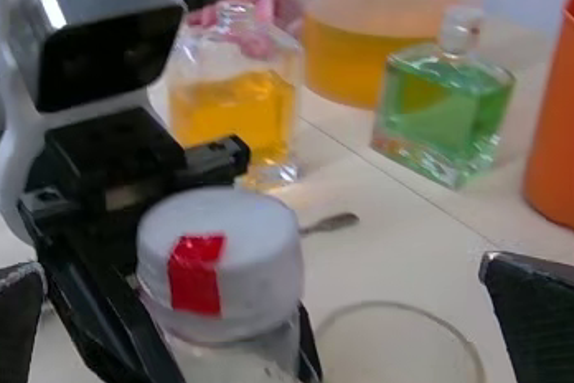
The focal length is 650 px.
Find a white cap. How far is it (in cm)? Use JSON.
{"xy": [220, 248], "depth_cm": 15.0}
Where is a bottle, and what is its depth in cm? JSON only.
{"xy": [446, 99], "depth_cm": 49.4}
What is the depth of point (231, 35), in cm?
46.7
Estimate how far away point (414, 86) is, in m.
0.511
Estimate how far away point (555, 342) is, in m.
0.082
